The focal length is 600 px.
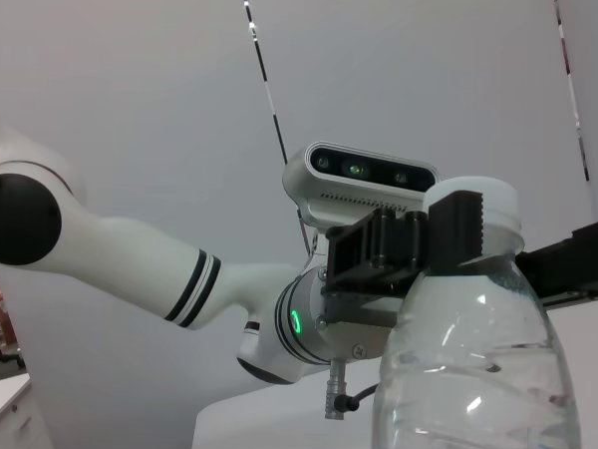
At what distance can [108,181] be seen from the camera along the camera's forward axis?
0.797 meters

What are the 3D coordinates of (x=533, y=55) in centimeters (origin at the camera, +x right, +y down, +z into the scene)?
(31.8, -22.9, 81.8)

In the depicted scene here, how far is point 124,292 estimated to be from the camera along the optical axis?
46.5cm

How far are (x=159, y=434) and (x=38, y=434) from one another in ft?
0.676

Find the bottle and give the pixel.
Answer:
(473,372)

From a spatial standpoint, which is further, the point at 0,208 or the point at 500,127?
the point at 500,127

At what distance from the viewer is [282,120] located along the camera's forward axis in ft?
2.647

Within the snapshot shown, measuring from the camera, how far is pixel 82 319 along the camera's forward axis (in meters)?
0.811

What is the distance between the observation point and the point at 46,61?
77.0cm

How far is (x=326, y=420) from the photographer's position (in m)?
0.703

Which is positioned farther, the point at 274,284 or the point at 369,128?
the point at 369,128

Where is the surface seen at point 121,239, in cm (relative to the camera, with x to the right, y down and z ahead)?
(-13.4, 1.2, 46.1)

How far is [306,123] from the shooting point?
0.809 m

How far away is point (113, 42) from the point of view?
774 millimetres

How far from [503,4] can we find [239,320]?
1.817 ft

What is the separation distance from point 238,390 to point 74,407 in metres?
0.220

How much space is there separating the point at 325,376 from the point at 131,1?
0.552 meters

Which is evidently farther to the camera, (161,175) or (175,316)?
(161,175)
